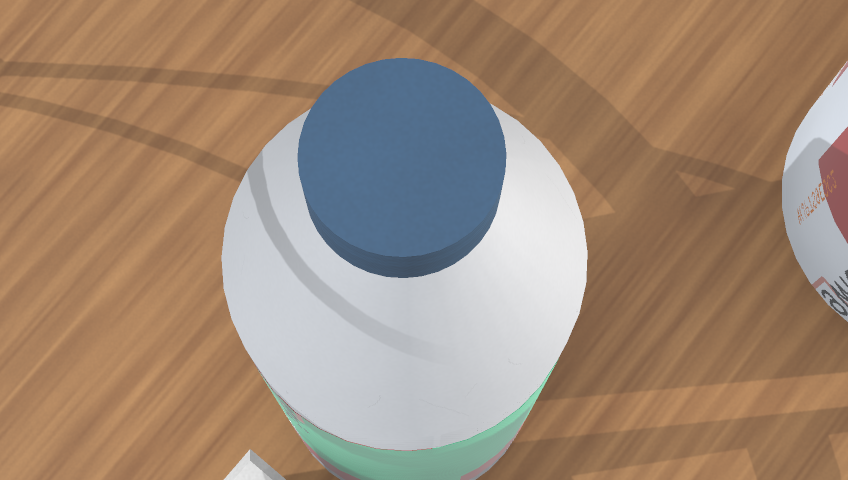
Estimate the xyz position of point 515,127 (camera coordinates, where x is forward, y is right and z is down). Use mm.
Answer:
(266, 17, -21)

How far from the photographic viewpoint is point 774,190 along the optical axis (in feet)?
1.341

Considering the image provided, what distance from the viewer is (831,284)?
38.4 cm

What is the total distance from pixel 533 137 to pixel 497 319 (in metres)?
0.043

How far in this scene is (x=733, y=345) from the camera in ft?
1.304

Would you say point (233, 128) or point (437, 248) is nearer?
point (437, 248)

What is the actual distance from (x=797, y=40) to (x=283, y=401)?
0.214m

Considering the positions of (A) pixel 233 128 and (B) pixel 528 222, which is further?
(A) pixel 233 128

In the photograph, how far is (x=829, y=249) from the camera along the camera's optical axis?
0.372 meters

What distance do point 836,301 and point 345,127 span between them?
21.8cm

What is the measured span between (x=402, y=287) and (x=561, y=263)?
3.9 centimetres

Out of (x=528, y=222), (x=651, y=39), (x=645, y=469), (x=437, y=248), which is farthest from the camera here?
(x=651, y=39)

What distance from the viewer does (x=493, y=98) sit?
1.362ft

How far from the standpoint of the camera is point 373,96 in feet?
0.693

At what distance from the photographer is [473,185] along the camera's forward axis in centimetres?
20.8

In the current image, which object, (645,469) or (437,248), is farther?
(645,469)

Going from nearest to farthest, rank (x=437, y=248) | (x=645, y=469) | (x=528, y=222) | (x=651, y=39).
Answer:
(x=437, y=248), (x=528, y=222), (x=645, y=469), (x=651, y=39)

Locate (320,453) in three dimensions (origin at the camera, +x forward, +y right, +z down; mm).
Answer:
(340, -24, 50)

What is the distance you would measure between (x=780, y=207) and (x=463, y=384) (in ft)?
0.615

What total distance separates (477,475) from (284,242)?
0.507ft

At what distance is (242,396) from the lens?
0.393m

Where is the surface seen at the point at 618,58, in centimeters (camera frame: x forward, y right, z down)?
(41.8, 5.6, -5.2)

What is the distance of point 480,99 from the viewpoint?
21.1 centimetres
